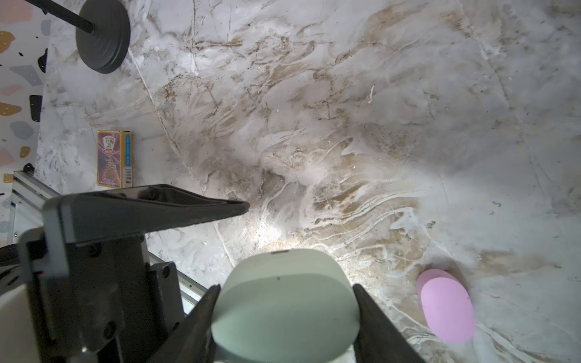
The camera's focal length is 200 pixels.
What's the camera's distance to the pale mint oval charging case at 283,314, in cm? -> About 7.6 centimetres
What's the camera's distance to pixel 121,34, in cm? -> About 32.7 centimetres
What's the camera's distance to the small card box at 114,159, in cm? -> About 33.4 centimetres
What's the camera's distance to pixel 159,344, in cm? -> About 12.8 centimetres
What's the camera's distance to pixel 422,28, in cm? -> About 20.8 centimetres
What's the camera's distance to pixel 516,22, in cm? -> About 18.6 centimetres
